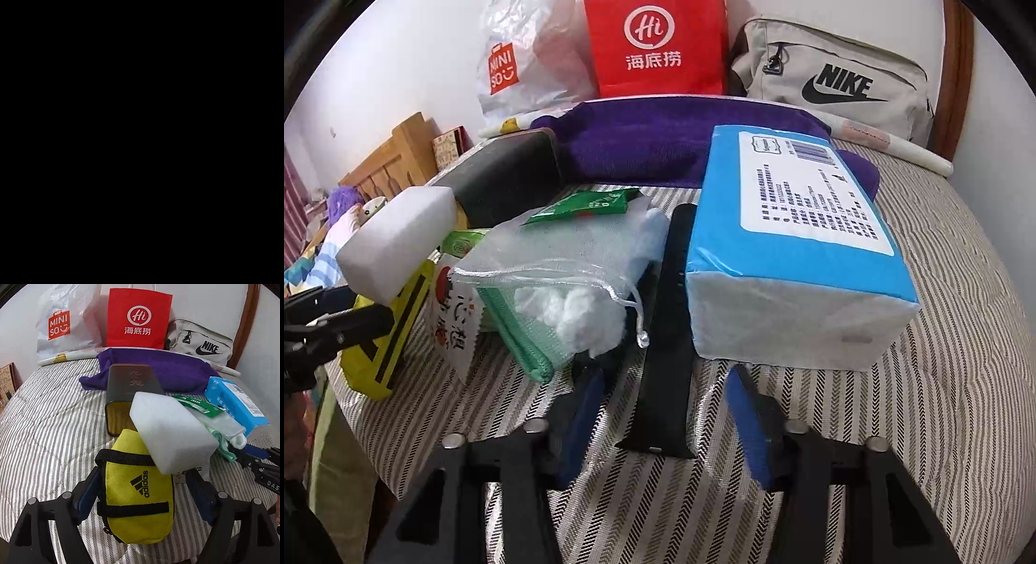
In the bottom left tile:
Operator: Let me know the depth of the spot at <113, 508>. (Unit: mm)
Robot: Its depth is about 83 mm.
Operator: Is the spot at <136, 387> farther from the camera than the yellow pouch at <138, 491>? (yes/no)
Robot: Yes
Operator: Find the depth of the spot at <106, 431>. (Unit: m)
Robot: The spot at <106, 431> sits about 0.192 m away.
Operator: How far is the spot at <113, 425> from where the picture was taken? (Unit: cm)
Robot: Roughly 17.0 cm.
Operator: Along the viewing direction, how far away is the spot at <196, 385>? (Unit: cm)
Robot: It's roughly 27.9 cm from the lens.
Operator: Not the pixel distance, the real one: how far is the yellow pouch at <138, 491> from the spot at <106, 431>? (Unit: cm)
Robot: About 11.7 cm, straight-line.
